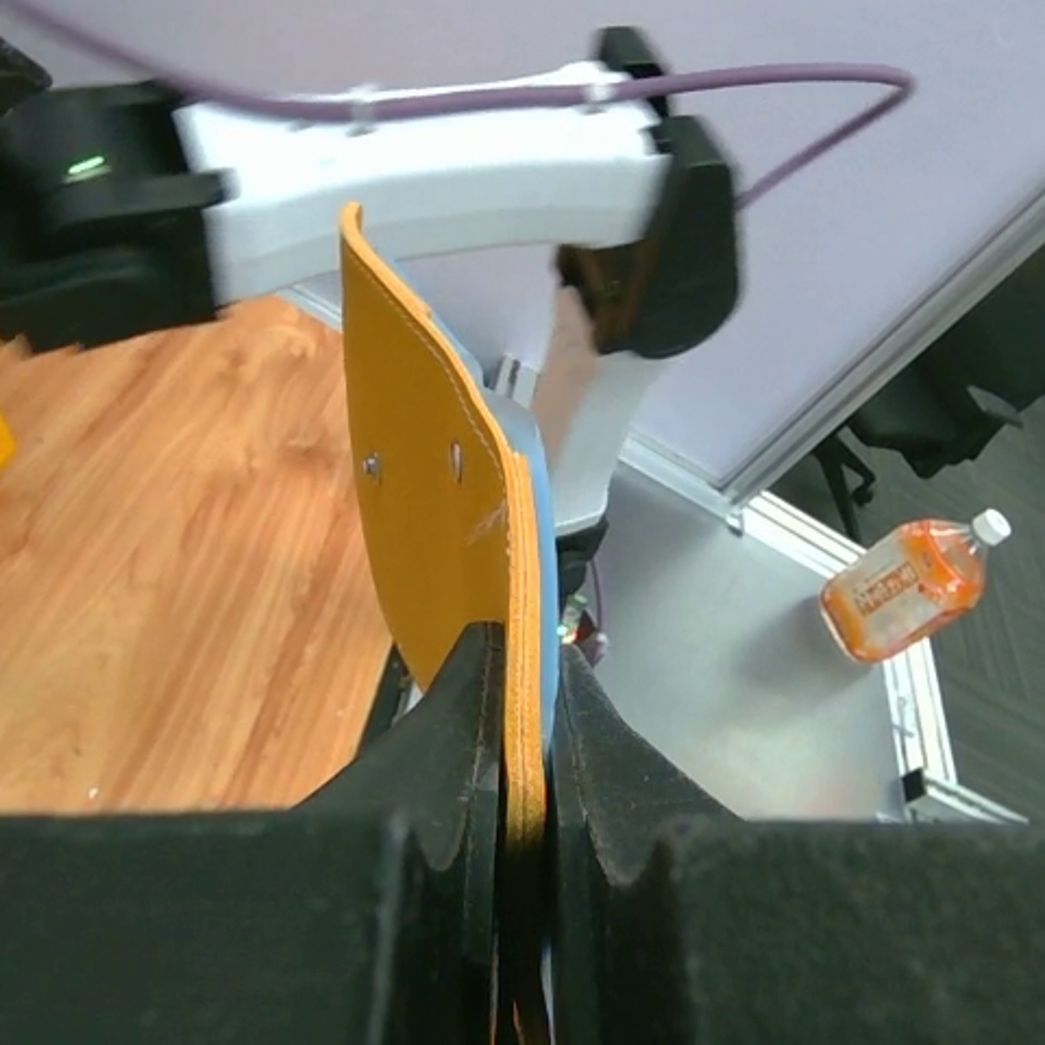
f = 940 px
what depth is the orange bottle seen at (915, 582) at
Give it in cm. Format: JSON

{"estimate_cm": 91.8}

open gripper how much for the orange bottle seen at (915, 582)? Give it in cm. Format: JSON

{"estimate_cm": 10.1}

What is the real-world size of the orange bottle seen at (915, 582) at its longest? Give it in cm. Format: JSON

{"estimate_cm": 20.4}

